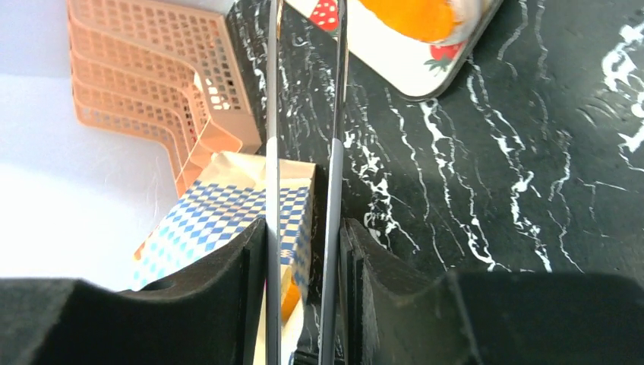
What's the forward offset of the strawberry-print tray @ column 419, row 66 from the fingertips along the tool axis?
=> 23 centimeters
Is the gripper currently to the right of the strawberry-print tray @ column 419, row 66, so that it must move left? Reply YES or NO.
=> NO
